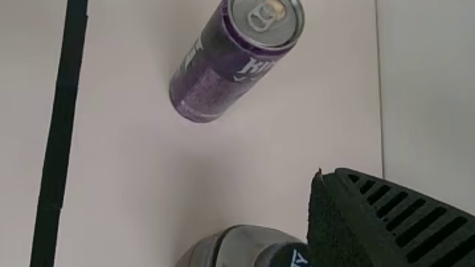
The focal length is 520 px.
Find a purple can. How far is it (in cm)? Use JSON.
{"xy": [256, 27], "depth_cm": 33.6}
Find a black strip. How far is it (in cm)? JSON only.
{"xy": [53, 183], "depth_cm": 42.8}
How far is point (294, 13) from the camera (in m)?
0.345
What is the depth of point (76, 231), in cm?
42.3
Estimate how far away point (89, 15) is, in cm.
47.4
